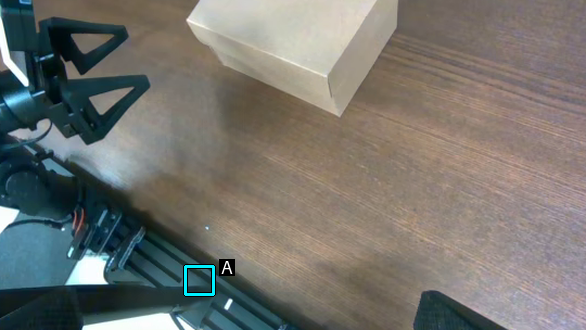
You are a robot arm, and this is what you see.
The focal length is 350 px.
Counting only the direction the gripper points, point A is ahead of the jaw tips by 256 millimeters.
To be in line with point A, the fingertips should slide 62 millimeters to the left.
